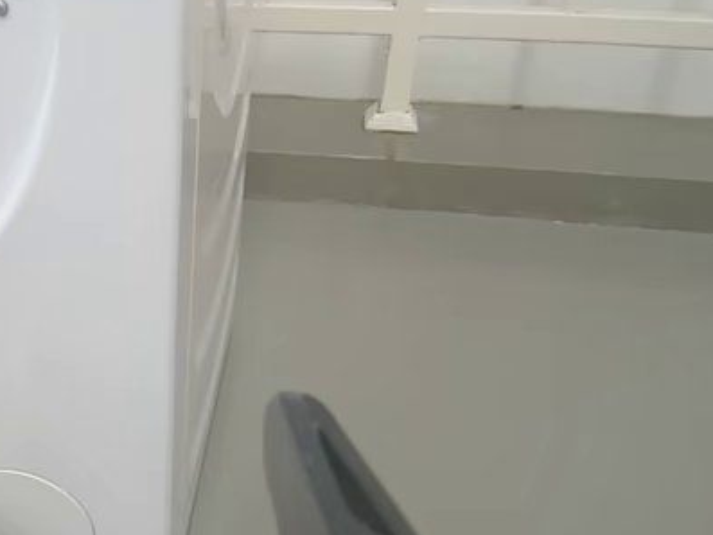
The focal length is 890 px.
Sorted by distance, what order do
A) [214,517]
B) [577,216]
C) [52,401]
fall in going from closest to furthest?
[52,401] → [214,517] → [577,216]

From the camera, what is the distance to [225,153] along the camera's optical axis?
2.206 ft

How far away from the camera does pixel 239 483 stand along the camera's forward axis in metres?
0.769

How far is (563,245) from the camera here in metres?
1.252

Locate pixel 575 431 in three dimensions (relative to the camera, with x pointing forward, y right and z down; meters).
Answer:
(0.914, 0.189, 0.150)

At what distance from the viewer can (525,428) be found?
907mm

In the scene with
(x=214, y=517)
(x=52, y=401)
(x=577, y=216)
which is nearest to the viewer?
(x=52, y=401)

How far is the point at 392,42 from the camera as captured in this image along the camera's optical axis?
128.1 centimetres

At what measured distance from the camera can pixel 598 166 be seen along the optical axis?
1314 mm

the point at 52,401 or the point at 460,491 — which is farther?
the point at 460,491

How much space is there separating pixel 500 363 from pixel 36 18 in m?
0.680

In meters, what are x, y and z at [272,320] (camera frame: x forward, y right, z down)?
(1.014, -0.092, 0.059)

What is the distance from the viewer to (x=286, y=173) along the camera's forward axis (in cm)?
128.1

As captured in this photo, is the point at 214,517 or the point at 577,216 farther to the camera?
the point at 577,216

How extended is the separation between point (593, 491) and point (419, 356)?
8.64 inches

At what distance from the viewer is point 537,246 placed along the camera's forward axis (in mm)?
1246

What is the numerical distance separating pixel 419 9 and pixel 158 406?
86.5 centimetres

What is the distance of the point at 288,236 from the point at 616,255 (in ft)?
1.285

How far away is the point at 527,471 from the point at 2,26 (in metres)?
0.605

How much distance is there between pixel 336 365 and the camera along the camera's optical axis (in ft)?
3.124

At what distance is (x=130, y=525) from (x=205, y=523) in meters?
0.150

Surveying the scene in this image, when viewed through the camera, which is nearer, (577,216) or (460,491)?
(460,491)

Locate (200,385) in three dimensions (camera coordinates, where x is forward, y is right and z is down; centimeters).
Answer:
(66.1, -11.2, 8.8)
